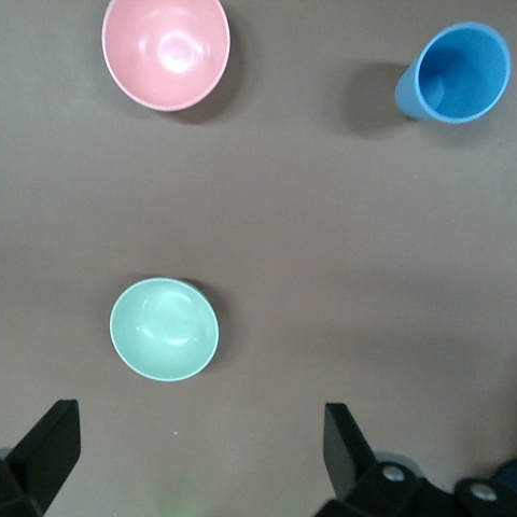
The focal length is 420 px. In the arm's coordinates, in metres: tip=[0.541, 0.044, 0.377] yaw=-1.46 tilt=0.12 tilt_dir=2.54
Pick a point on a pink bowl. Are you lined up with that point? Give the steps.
Pink bowl: pixel (167, 47)
Going straight down, the gripper lands at: (244, 247)
Gap right in the picture: about -0.087 m
Gap up in the picture: about 0.234 m
Picture right, in the arm's axes = (cos(yaw), sin(yaw)) = (cos(-1.46), sin(-1.46)) = (0.111, -0.994)
Picture up, in the arm's axes = (-sin(yaw), cos(yaw)) = (0.994, 0.111)
Move = gap right * picture right + gap up * picture up = -0.087 * (0.111, -0.994) + 0.234 * (0.994, 0.111) = (0.223, 0.112) m
Target = tip + move = (0.541, 0.044) + (0.223, 0.112) = (0.764, 0.156) m
Distance to move = sqrt(0.223^2 + 0.112^2) = 0.250 m
Lined up (within 0.02 m)? 0.250 >= 0.02, so no
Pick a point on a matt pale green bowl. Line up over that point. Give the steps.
Matt pale green bowl: pixel (164, 325)
Going straight down, the gripper lands at: (244, 247)
Gap right in the picture: about -0.107 m
Gap up in the picture: about -0.107 m
Picture right, in the arm's axes = (cos(yaw), sin(yaw)) = (cos(-1.46), sin(-1.46)) = (0.111, -0.994)
Picture up, in the arm's axes = (-sin(yaw), cos(yaw)) = (0.994, 0.111)
Move = gap right * picture right + gap up * picture up = -0.107 * (0.111, -0.994) + (-0.107) * (0.994, 0.111) = (-0.118, 0.094) m
Target = tip + move = (0.541, 0.044) + (-0.118, 0.094) = (0.423, 0.138) m
Distance to move = sqrt((-0.118)^2 + 0.094^2) = 0.151 m
Already lined up (within 0.02 m)? 0.151 >= 0.02, so no
